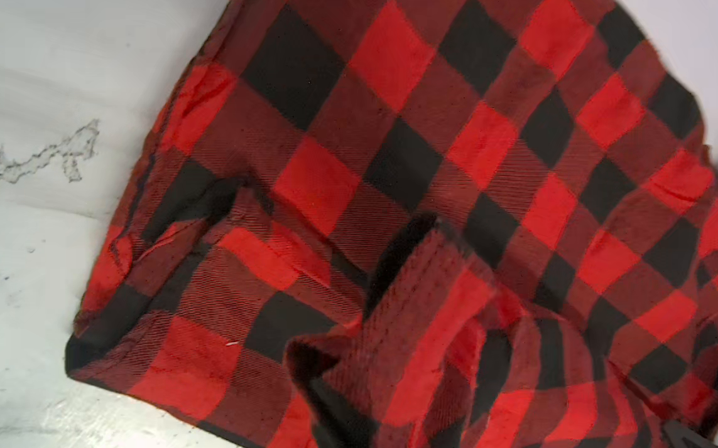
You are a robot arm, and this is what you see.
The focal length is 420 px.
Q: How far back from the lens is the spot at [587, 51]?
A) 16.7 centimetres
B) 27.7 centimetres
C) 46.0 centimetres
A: B
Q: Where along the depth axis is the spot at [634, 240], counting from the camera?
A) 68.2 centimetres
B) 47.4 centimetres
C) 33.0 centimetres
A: C
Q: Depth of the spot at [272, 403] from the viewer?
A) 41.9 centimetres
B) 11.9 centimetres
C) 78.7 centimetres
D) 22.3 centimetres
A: D
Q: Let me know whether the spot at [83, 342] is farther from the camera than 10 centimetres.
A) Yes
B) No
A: A
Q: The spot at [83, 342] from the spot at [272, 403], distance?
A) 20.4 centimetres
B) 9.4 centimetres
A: B
